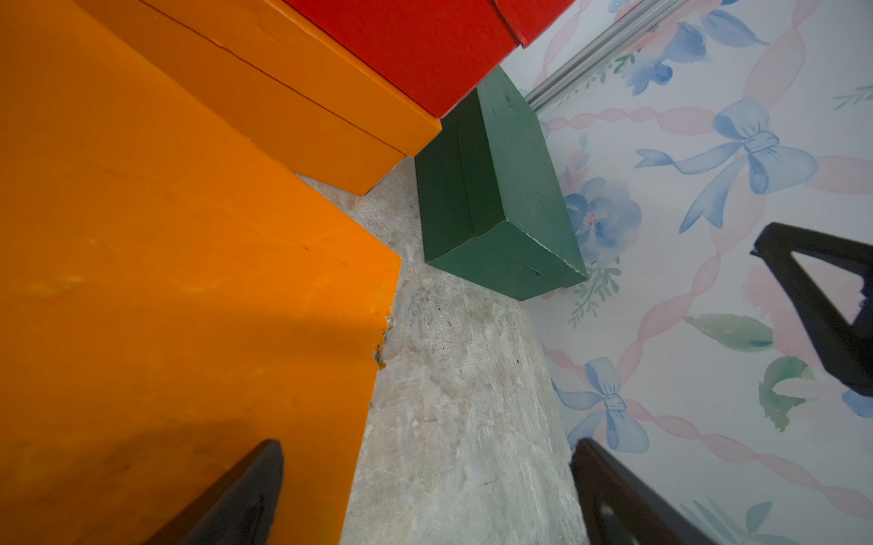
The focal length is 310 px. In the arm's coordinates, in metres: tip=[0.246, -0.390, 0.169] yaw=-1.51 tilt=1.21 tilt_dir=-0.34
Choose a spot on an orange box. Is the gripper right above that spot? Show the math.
Orange box: at (198, 292)
Going straight down, the gripper lands at: (359, 457)
Gap right in the picture: about -0.068 m
Gap up in the picture: about 0.042 m
Picture right, in the arm's axes = (cos(yaw), sin(yaw)) = (cos(-1.51), sin(-1.51)) = (0.061, -0.998)
Picture up, in the arm's axes = (-sin(yaw), cos(yaw)) = (0.998, 0.061)
Move = gap right * picture right + gap up * picture up = -0.068 * (0.061, -0.998) + 0.042 * (0.998, 0.061) = (0.038, 0.070) m
Goal = tip + move = (0.246, -0.390) + (0.038, 0.070) = (0.284, -0.320) m
Distance to move = sqrt(0.038^2 + 0.070^2) = 0.080 m
Lined up (within 0.02 m)? 0.080 >= 0.02, so no
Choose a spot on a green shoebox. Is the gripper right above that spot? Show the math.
Green shoebox: at (498, 237)
Going straight down, the gripper lands at: (359, 457)
Gap right in the picture: about 0.163 m
Gap up in the picture: about 0.207 m
Picture right, in the arm's axes = (cos(yaw), sin(yaw)) = (cos(-1.51), sin(-1.51)) = (0.061, -0.998)
Picture up, in the arm's axes = (-sin(yaw), cos(yaw)) = (0.998, 0.061)
Move = gap right * picture right + gap up * picture up = 0.163 * (0.061, -0.998) + 0.207 * (0.998, 0.061) = (0.217, -0.150) m
Goal = tip + move = (0.246, -0.390) + (0.217, -0.150) = (0.463, -0.540) m
Distance to move = sqrt(0.217^2 + (-0.150)^2) = 0.264 m
Lined up (within 0.02 m)? 0.264 >= 0.02, so no
